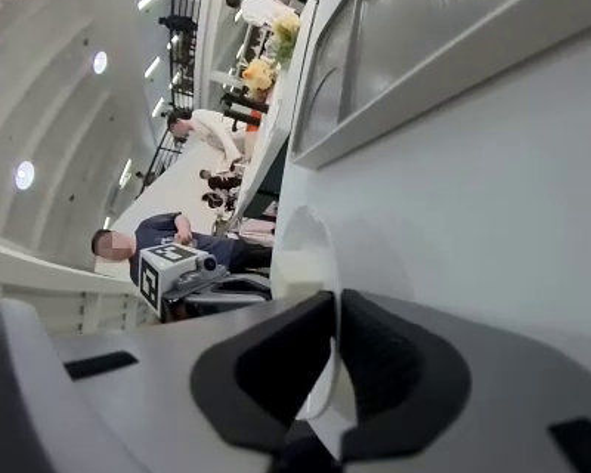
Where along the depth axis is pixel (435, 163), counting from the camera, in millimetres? 99 mm
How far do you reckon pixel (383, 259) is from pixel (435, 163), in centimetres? 6.8 cm
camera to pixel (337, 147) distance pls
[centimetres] 18.1 cm
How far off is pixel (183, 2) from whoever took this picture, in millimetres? 2923 mm
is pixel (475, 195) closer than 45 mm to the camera No
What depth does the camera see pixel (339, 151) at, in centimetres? 18.9 cm
